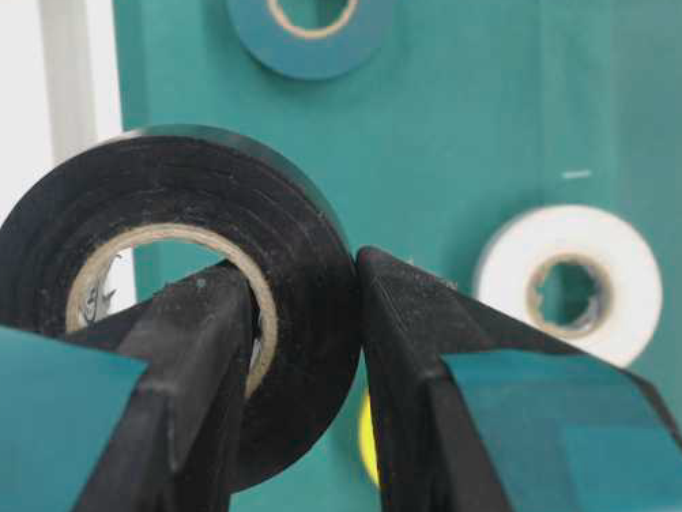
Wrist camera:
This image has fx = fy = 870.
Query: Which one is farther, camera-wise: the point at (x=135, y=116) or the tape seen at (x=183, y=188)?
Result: The point at (x=135, y=116)
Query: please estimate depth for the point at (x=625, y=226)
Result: 37.7 centimeters
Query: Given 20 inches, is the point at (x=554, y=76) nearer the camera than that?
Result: Yep
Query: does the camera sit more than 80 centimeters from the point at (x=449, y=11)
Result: Nope
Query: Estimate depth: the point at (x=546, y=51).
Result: 38.7 centimeters
